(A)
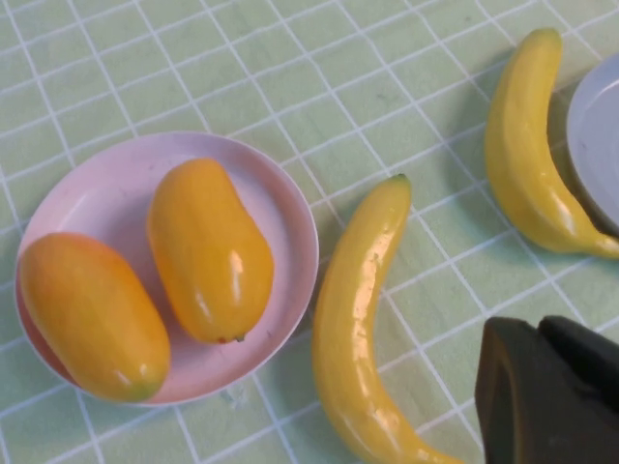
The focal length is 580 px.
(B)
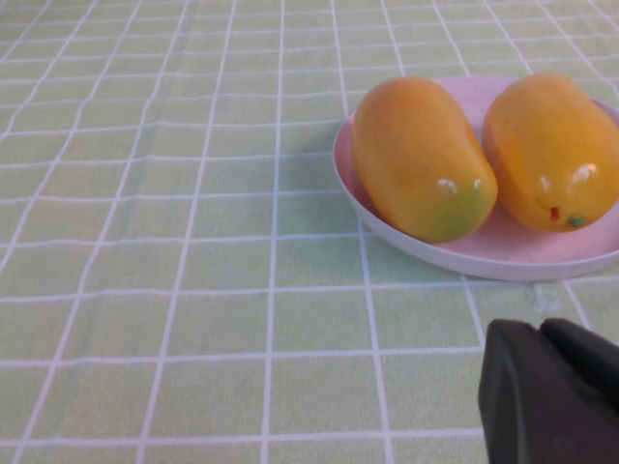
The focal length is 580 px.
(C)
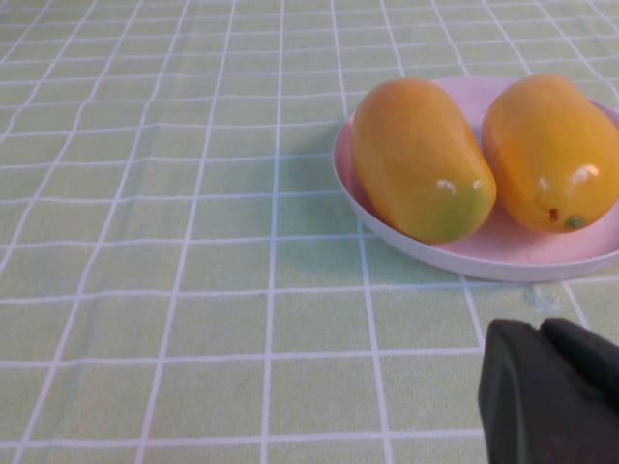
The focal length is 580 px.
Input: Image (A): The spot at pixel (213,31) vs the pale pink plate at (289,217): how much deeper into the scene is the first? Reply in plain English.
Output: Depth-wise, the spot at pixel (213,31) exceeds the pale pink plate at (289,217) by 0.080 m.
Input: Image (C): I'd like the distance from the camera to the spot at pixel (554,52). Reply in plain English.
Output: From where the picture was taken, the spot at pixel (554,52) is about 0.472 m away.
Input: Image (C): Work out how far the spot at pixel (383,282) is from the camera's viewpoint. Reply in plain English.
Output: The range from the camera to the spot at pixel (383,282) is 0.292 m.
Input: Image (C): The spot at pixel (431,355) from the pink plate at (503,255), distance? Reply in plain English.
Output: The 3D distance between the spot at pixel (431,355) and the pink plate at (503,255) comes to 0.075 m.
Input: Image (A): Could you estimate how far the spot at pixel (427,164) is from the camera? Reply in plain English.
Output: The estimated depth of the spot at pixel (427,164) from the camera is 0.402 m.
